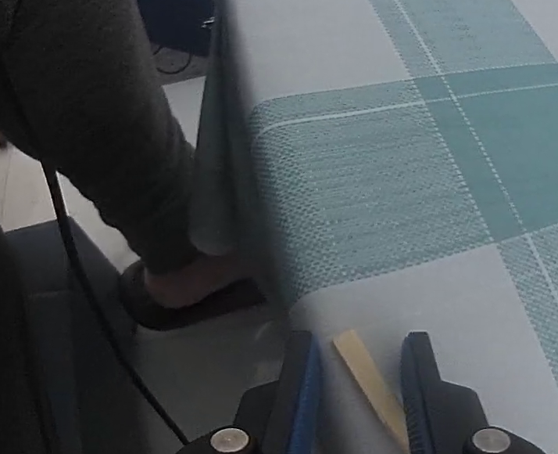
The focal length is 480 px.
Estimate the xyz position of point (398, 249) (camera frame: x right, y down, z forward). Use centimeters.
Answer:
(3.5, 0.7, 13.6)

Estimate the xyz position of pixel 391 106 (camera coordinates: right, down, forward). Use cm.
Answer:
(3.8, -4.2, 16.2)

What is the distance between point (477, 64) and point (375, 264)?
0.099 meters

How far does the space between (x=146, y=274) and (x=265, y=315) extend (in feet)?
0.470

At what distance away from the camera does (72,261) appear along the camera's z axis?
1.251 feet

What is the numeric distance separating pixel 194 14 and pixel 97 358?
48.9 cm

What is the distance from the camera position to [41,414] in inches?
10.93

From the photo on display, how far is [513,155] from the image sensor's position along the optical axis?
0.151 meters

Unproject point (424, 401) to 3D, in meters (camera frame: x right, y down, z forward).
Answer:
(0.028, 0.035, 0.089)

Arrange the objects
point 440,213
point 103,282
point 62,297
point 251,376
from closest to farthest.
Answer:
point 440,213
point 62,297
point 103,282
point 251,376

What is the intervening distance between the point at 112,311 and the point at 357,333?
411 millimetres

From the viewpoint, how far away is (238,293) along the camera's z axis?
540mm

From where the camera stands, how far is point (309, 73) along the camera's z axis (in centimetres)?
17.0

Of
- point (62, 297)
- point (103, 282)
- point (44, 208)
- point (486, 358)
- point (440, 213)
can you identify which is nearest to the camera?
point (486, 358)

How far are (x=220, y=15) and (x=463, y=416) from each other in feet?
0.595

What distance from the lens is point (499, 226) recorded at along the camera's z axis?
5.46 inches

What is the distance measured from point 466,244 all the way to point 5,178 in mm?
747

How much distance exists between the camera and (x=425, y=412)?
8.7 centimetres

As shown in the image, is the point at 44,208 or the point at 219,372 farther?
the point at 44,208

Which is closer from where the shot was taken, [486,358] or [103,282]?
[486,358]

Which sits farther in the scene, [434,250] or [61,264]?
[61,264]

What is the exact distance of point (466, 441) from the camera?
0.076 metres

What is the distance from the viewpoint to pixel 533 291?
0.420 ft
